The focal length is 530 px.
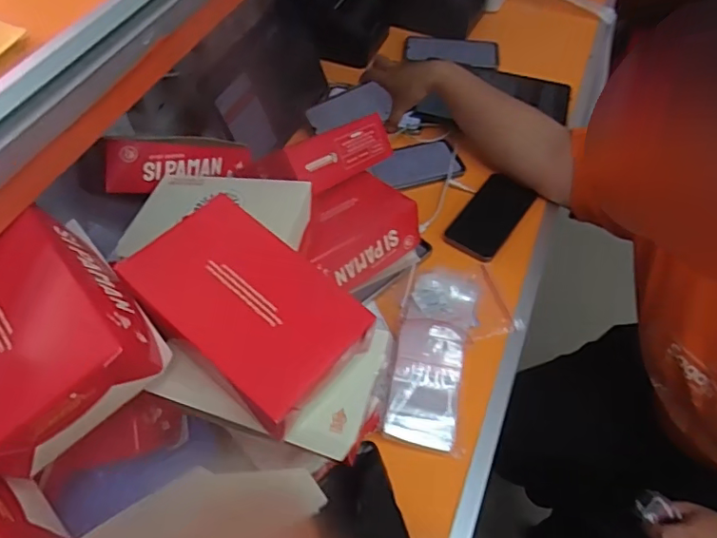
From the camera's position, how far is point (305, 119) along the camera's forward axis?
818mm

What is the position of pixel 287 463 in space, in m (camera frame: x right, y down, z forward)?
(-0.062, 0.172, 0.471)

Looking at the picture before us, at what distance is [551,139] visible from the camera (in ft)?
2.348

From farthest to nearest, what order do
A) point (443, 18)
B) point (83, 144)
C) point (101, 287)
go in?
point (443, 18), point (83, 144), point (101, 287)

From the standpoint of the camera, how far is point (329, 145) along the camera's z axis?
629mm

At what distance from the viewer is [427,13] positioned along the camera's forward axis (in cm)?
98.3

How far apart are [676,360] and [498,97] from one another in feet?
1.351

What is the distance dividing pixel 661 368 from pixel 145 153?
0.689 m

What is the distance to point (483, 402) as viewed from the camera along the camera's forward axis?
57.2 cm

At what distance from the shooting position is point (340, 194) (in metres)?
0.641

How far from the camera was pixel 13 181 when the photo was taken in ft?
1.222

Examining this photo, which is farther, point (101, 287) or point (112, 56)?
point (112, 56)

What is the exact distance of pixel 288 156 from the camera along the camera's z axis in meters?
0.579

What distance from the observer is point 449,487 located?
0.529m

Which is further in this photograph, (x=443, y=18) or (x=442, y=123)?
(x=443, y=18)

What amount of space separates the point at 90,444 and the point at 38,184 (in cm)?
21.4

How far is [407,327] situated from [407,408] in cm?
8.9

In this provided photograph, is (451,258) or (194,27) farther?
(451,258)

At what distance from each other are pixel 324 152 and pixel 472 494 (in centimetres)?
39.9

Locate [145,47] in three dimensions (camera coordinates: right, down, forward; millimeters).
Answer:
(-177, -185, 444)

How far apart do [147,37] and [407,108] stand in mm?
429

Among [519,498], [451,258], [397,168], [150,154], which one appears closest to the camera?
[150,154]

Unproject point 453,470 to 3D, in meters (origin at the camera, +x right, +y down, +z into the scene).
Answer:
(0.095, 0.202, 0.537)
